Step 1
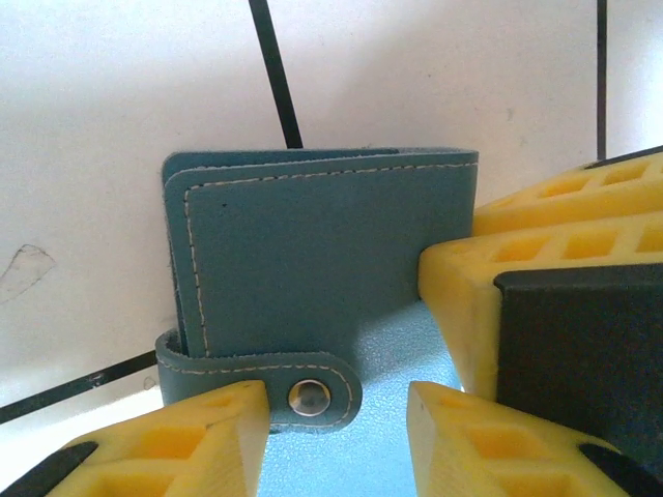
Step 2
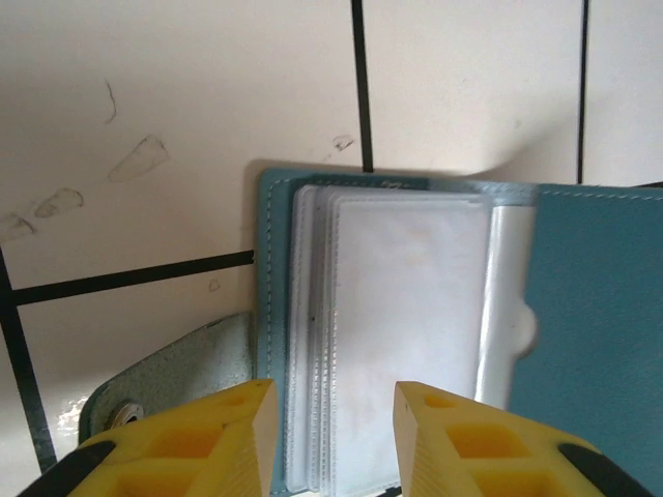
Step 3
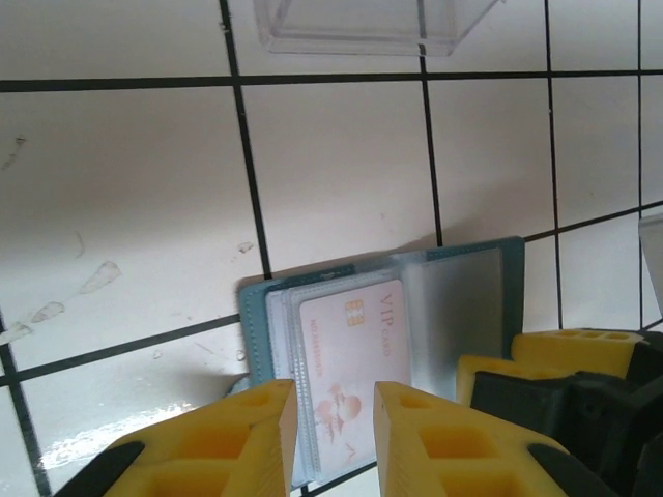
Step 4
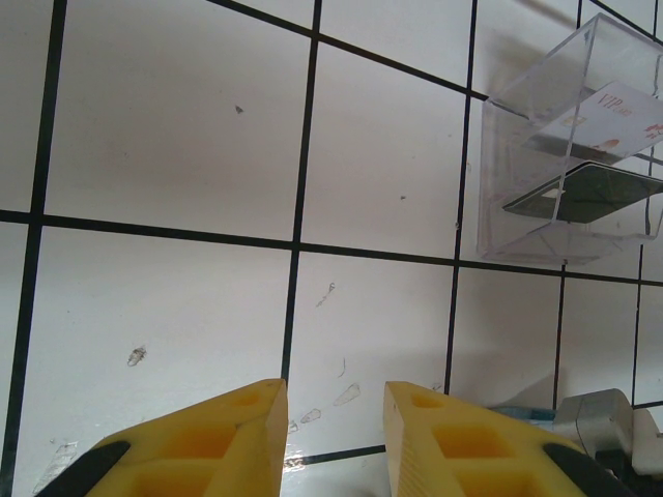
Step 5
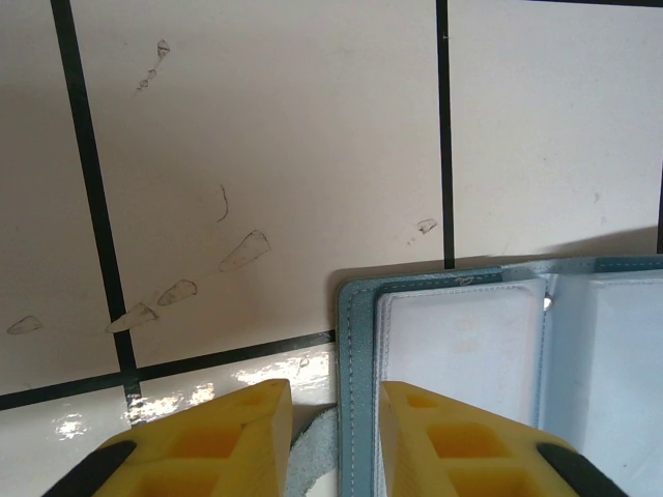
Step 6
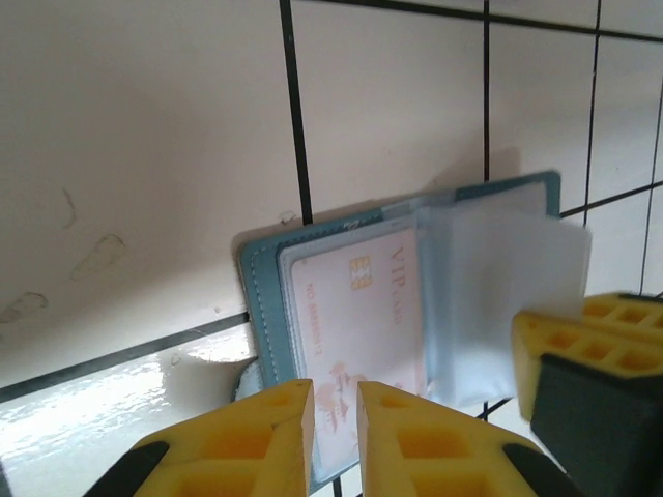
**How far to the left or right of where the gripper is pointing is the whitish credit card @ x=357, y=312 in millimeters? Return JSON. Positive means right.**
{"right_mm": 9}

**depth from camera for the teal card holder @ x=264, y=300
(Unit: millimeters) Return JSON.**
{"estimate_mm": 134}

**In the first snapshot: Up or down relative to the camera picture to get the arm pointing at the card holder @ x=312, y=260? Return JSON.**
{"estimate": "up"}

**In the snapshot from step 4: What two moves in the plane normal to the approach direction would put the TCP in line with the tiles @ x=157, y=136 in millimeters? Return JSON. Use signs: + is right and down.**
{"right_mm": -70, "down_mm": -41}

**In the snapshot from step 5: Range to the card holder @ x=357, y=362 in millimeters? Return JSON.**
{"estimate_mm": 127}

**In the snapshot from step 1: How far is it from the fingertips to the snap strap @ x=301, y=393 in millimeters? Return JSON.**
{"estimate_mm": 8}

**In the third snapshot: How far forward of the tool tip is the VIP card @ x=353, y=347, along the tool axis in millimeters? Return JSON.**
{"estimate_mm": 87}

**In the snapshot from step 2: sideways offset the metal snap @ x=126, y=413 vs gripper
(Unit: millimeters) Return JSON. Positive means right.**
{"right_mm": -50}

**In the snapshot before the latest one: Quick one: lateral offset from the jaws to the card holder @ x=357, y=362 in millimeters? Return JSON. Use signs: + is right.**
{"right_mm": 7}

